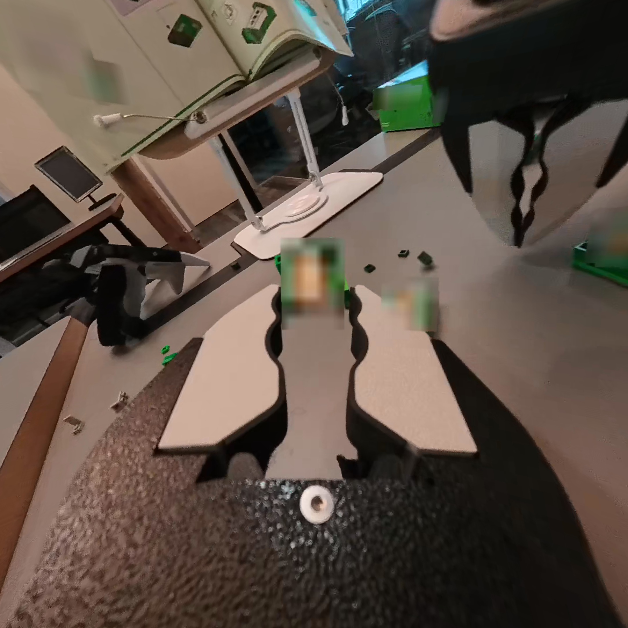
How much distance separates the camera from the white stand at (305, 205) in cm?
42.8 cm
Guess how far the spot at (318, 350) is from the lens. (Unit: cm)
22.2 cm
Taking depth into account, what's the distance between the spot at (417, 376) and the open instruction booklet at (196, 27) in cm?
38.9 cm
